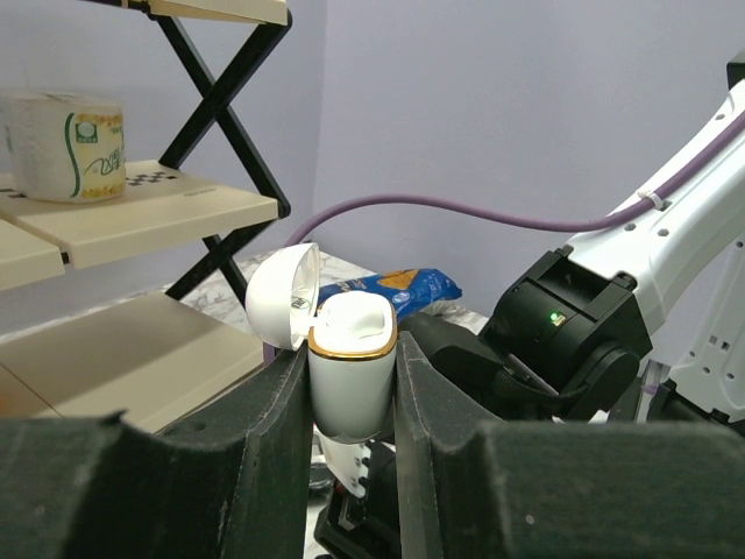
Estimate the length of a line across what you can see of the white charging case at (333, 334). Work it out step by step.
Real size ≈ 5.1 cm
Endpoints: (278, 252), (386, 413)
Size in the image = √((386 − 278)² + (413 − 252)²) = 194 px
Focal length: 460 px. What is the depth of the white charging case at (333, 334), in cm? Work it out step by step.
Distance from the camera = focal length × real size / size in the image = 460 × 5.1 / 194 = 12.1 cm
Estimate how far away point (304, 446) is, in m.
0.112
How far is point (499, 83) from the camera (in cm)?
75.5
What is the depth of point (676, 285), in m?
0.274
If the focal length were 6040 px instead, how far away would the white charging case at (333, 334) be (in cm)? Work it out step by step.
Distance from the camera = focal length × real size / size in the image = 6040 × 5.1 / 194 = 158.8 cm
